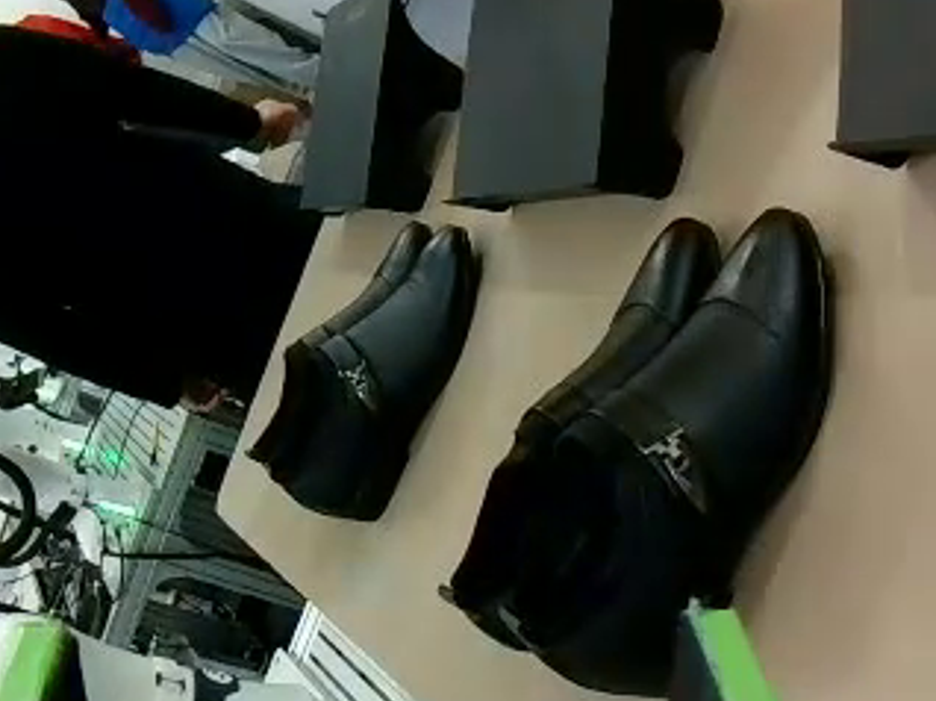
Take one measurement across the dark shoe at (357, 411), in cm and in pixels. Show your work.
Real size ≈ 26.2 cm
Edge pixels: (310, 509), (445, 231)
Size in the image = √((445 - 310)² + (509 - 231)²) = 309 px
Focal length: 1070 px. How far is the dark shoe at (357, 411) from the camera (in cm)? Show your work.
Distance = focal length × real size / size in the image = 1070 × 26.2 / 309 = 90.7 cm
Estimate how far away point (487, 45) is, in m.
0.826
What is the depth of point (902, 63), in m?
0.437
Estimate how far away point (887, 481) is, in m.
0.452
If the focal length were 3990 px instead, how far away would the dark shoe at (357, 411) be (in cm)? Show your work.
Distance = focal length × real size / size in the image = 3990 × 26.2 / 309 = 338.3 cm
